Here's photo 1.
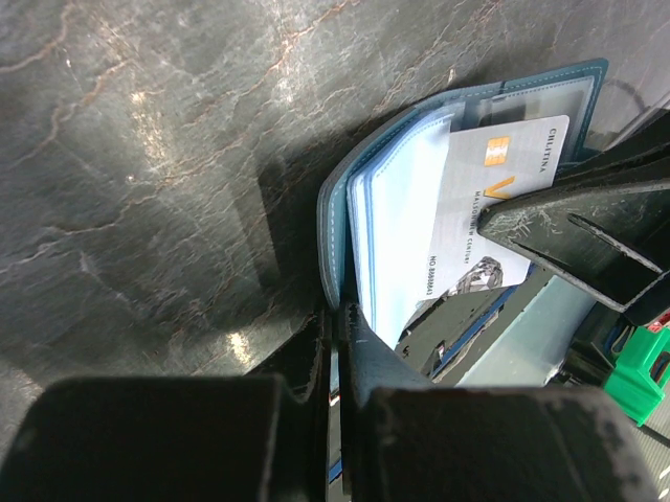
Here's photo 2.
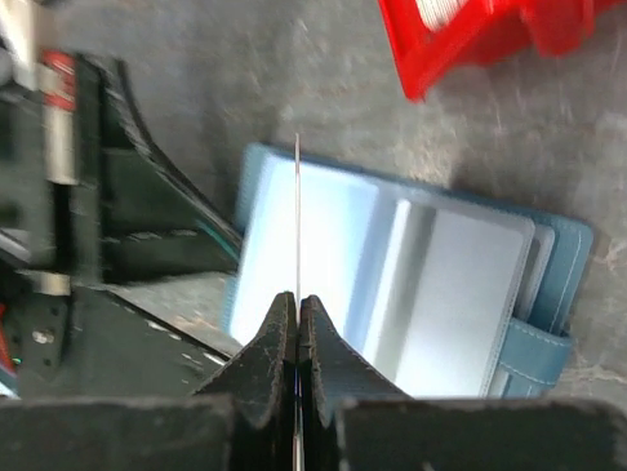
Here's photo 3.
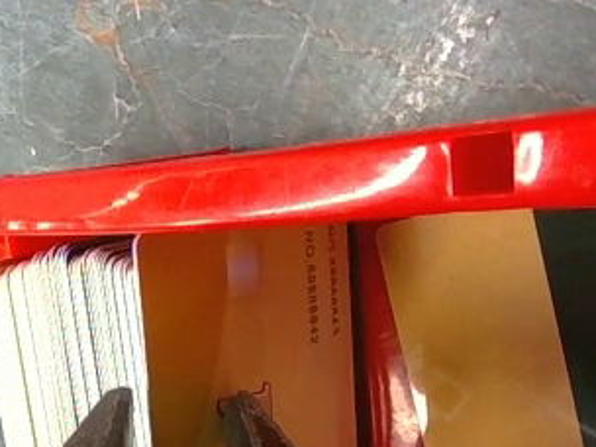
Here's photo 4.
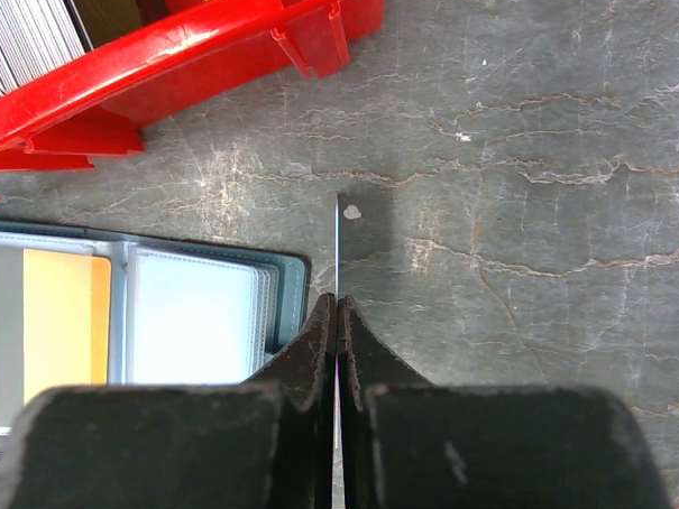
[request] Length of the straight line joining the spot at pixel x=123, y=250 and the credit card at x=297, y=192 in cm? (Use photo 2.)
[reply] Around 8.5 cm.
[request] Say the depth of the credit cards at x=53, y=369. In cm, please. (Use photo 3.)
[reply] Its depth is about 14.6 cm.
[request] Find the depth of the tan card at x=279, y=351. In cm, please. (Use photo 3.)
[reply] Somewhere near 15.3 cm.
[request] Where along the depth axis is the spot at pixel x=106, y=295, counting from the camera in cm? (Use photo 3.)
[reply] Close to 13.5 cm.
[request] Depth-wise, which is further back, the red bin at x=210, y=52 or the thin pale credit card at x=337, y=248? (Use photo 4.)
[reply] The farther one is the thin pale credit card.
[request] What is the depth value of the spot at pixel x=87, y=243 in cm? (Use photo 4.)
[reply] Maybe 19.0 cm.
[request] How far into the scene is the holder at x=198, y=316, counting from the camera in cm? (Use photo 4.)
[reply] 18.5 cm.
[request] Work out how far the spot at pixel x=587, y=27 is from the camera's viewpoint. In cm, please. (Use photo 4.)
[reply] Its depth is about 17.0 cm.
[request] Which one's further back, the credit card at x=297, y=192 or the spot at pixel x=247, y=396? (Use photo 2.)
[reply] I think the credit card at x=297, y=192.
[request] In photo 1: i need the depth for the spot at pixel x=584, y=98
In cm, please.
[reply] Depth: 16.7 cm.
